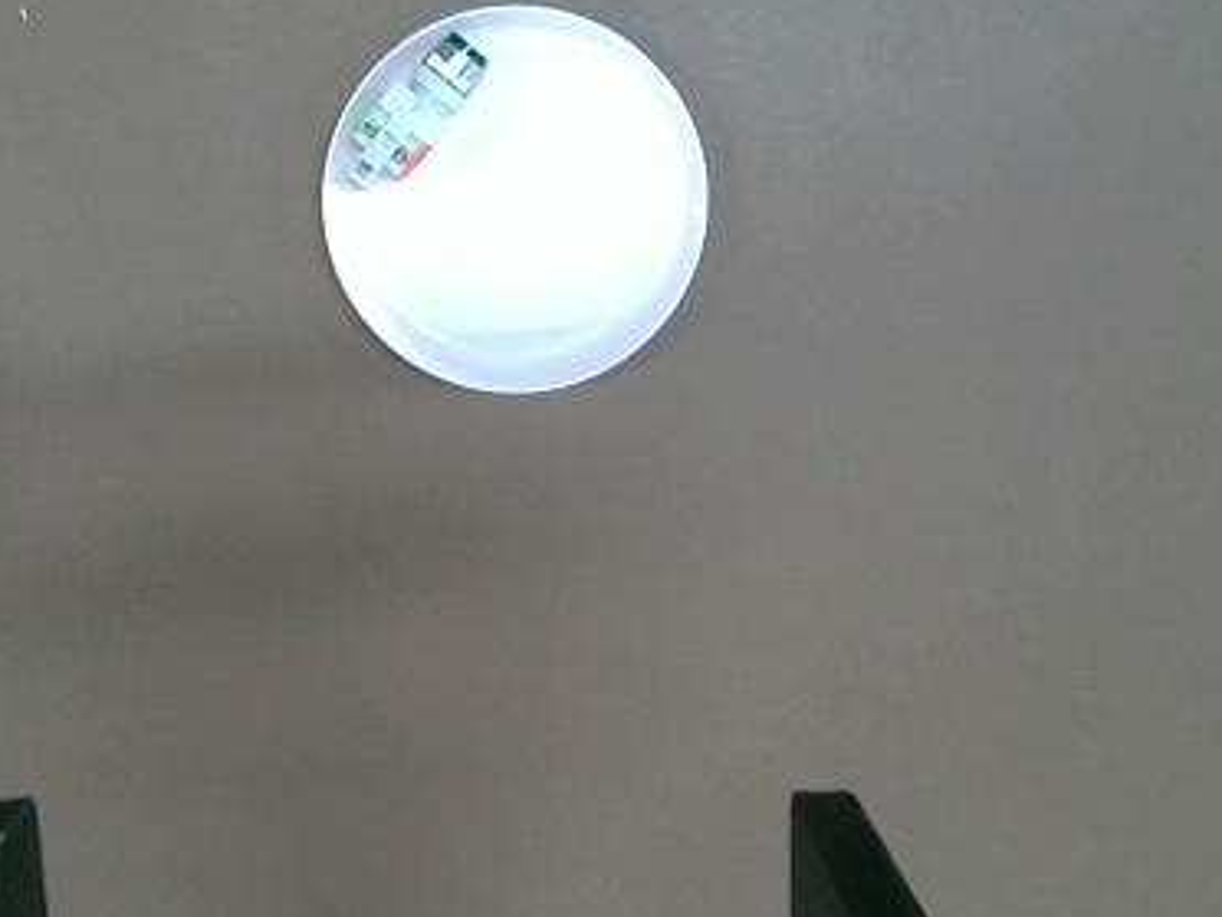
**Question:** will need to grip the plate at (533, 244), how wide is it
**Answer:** 18.4 cm

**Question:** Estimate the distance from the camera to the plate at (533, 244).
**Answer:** 62.5 cm

